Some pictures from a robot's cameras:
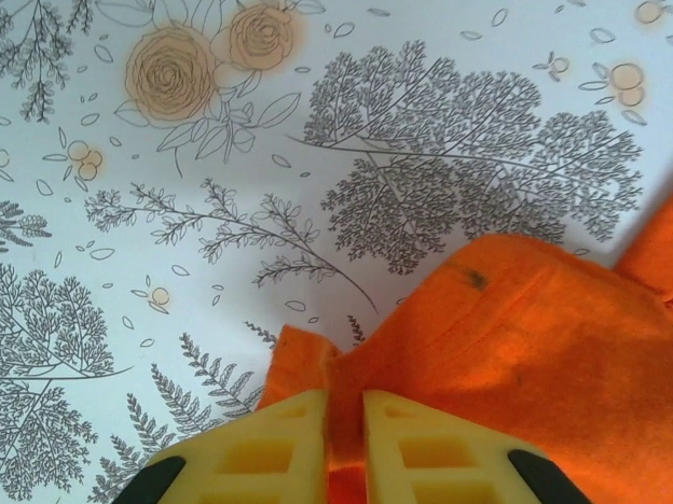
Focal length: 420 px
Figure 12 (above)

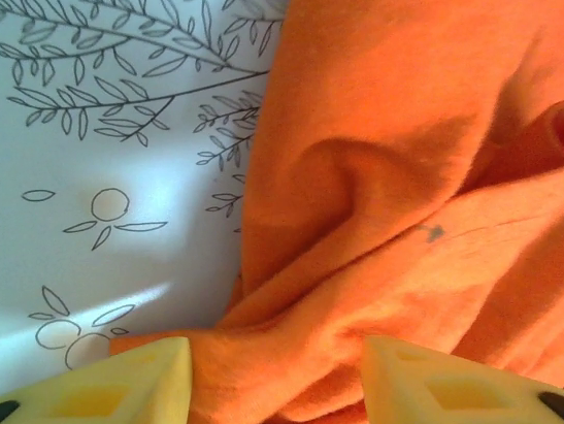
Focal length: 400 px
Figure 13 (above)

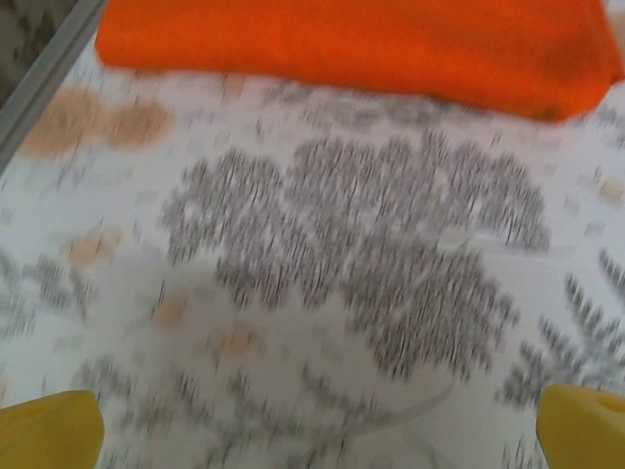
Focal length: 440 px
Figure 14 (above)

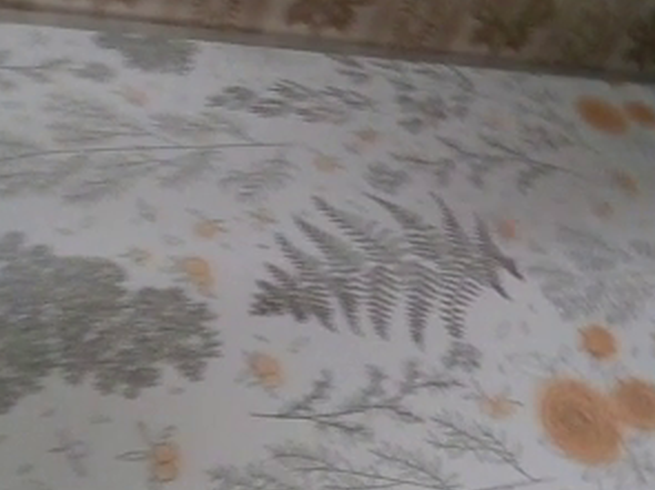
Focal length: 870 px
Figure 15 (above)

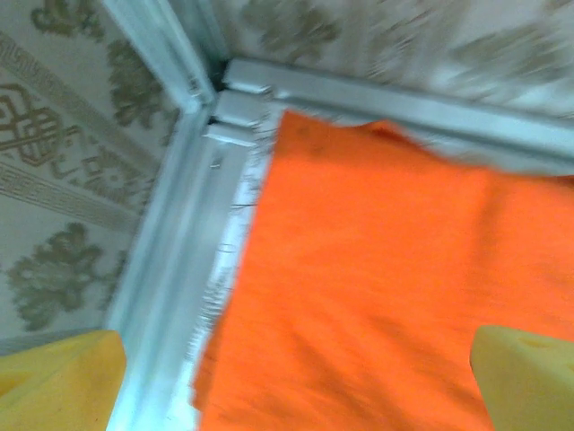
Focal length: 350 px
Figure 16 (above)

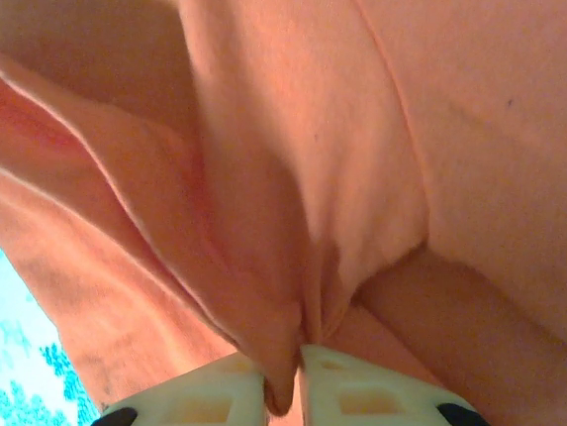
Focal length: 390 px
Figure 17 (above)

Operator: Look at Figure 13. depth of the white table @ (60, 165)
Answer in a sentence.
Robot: Seen from the camera, the white table @ (60, 165) lies at a depth of 8.3 cm.
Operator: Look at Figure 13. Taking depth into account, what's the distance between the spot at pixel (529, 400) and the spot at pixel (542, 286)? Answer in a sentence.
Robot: The Euclidean distance from the spot at pixel (529, 400) to the spot at pixel (542, 286) measures 11.7 cm.
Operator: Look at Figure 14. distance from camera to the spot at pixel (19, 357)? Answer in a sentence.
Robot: The scene depth at the spot at pixel (19, 357) is 15.8 cm.
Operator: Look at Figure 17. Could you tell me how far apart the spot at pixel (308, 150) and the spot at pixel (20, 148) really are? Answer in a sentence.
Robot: The spot at pixel (308, 150) and the spot at pixel (20, 148) are 9.2 cm apart.
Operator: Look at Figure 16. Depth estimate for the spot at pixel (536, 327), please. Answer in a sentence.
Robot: The estimated depth of the spot at pixel (536, 327) from the camera is 18.4 cm.
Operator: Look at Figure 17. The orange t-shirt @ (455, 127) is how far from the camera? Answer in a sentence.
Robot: The distance between the lens and the orange t-shirt @ (455, 127) is 8.1 cm.
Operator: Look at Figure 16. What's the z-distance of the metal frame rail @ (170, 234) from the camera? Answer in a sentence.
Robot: Judging by eye, the metal frame rail @ (170, 234) is 26.3 cm from the camera.
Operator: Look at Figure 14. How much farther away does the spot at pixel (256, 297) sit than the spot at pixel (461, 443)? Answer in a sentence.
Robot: The extra depth of the spot at pixel (256, 297) over the spot at pixel (461, 443) is 2.8 cm.
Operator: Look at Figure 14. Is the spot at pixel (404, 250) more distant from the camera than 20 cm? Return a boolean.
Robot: False
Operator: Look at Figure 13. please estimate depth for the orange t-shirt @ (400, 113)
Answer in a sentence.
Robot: The distance from the camera to the orange t-shirt @ (400, 113) comes out to 9.2 cm.
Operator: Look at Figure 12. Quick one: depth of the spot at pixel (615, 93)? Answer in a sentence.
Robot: The scene depth at the spot at pixel (615, 93) is 15.7 cm.
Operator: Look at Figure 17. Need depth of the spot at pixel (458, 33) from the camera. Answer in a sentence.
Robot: The spot at pixel (458, 33) has a depth from the camera of 7.8 cm.
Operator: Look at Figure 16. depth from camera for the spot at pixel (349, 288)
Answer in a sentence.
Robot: From where the picture was taken, the spot at pixel (349, 288) is about 19.5 cm away.
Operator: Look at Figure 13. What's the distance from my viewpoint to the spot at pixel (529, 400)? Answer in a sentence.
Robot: The distance between the lens and the spot at pixel (529, 400) is 6.3 cm.
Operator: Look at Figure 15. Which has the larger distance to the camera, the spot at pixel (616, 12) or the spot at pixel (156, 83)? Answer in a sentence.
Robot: Given the spot at pixel (616, 12) and the spot at pixel (156, 83), the farther one from the lens is the spot at pixel (616, 12).
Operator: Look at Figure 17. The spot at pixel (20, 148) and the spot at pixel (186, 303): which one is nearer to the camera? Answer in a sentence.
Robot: Of the spot at pixel (20, 148) and the spot at pixel (186, 303), nearest the camera position is the spot at pixel (186, 303).
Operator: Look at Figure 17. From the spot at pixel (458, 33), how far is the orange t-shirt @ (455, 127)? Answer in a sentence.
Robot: The Euclidean distance from the spot at pixel (458, 33) to the orange t-shirt @ (455, 127) measures 1.9 cm.
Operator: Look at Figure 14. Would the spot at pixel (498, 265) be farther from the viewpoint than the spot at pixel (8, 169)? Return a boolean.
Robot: False
